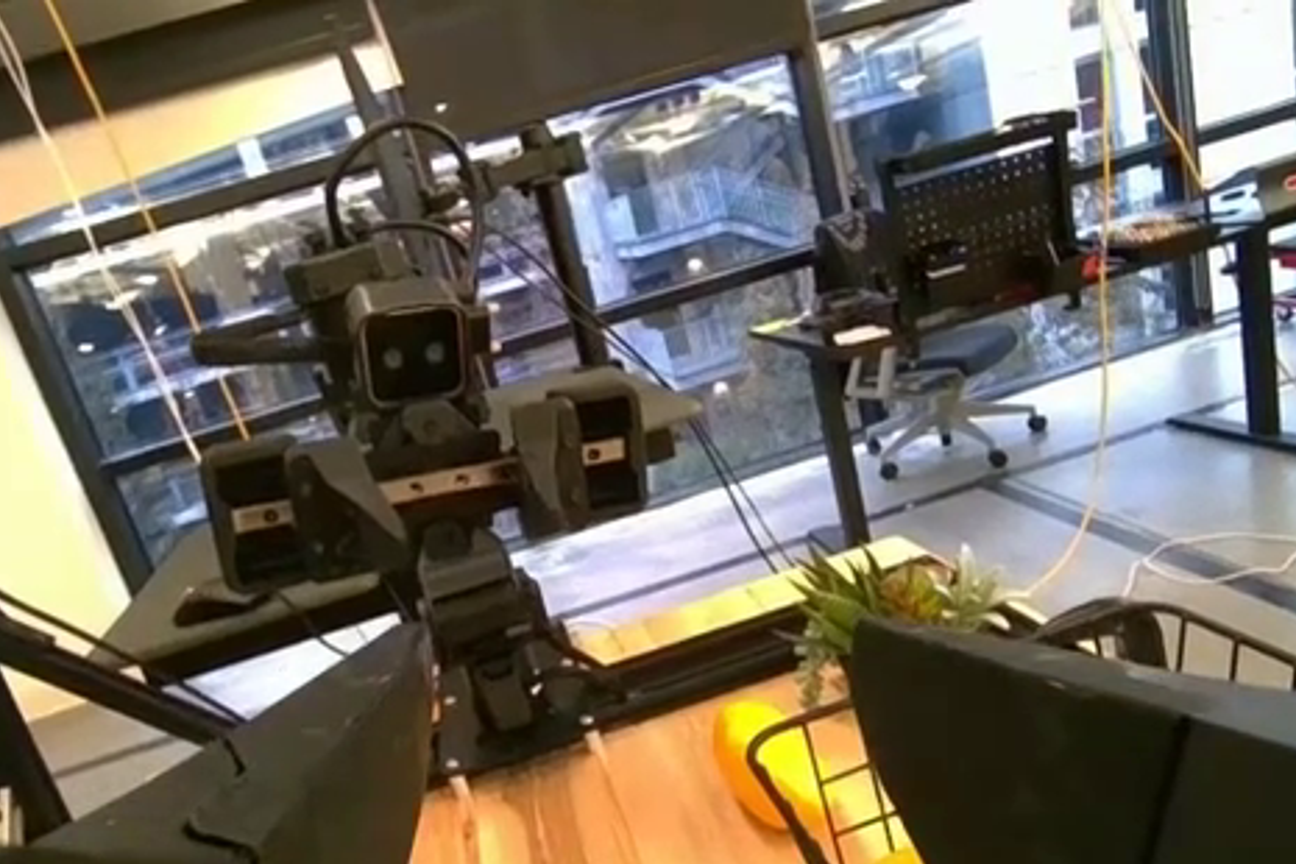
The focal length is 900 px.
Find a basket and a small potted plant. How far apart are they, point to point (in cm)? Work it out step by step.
Basket: pixel (1155, 636), depth ≈ 58.2 cm
Small potted plant: pixel (932, 595), depth ≈ 57.8 cm
Gap in the image plane ≈ 15.1 cm
Depth gap = 58.2 - 57.8 = 0.4 cm
Total distance = sqrt(gap in the image plane^2 + depth gap^2) = sqrt(15.1^2 + 0.4^2) = 15.1 cm
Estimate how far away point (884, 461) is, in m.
3.539
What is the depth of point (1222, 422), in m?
3.103
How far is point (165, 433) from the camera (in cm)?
352.1
